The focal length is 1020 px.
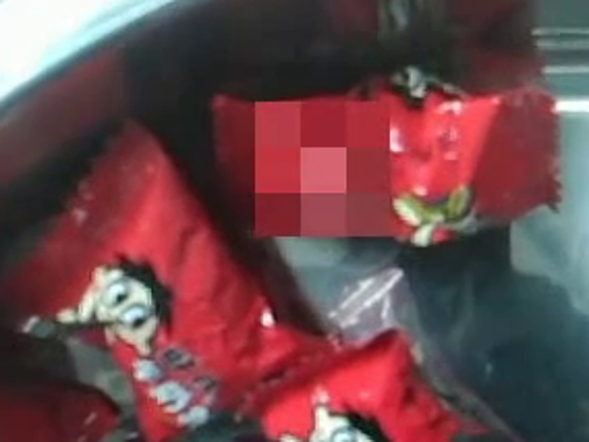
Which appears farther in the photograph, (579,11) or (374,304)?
(374,304)

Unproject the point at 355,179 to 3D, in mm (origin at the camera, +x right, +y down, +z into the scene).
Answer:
(7, -5, 116)

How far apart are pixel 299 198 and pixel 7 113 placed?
3.4cm

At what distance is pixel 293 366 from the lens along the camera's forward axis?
0.420 ft

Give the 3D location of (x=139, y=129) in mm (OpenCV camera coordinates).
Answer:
(-18, -10, 119)

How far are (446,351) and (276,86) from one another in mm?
43

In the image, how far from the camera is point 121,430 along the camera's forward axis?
14.0 cm

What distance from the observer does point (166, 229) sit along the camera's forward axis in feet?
0.40

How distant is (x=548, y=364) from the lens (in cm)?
13.4

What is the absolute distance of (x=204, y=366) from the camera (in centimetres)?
12.4

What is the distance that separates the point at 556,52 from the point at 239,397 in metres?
0.06

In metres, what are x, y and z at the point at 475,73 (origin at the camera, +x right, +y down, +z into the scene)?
(0.022, -0.018, 0.124)

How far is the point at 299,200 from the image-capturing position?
0.12 metres

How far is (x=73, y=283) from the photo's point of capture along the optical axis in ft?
0.41

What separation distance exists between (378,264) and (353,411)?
22mm

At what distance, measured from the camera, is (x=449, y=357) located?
136 millimetres

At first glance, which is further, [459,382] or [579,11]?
[459,382]

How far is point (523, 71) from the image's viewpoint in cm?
12.7

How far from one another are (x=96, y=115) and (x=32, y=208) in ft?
0.06
